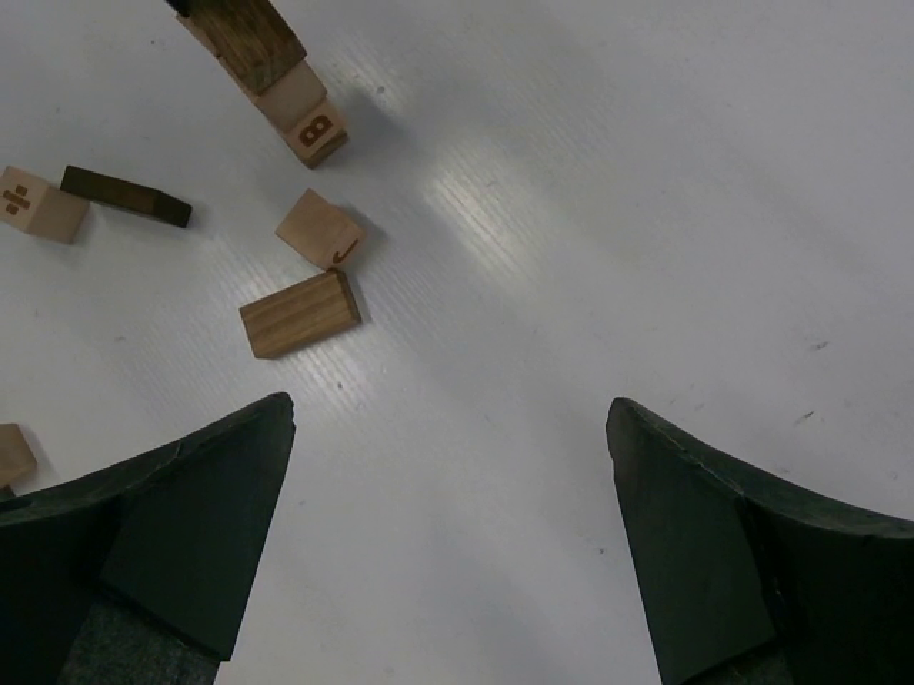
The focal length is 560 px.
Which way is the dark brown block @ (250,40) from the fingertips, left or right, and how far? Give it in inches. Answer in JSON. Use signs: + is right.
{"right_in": -3.4}
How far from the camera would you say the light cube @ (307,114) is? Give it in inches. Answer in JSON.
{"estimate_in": 10.8}
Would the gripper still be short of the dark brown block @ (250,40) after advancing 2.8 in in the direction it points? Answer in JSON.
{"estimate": true}
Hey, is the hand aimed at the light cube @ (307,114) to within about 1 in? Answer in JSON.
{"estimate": false}
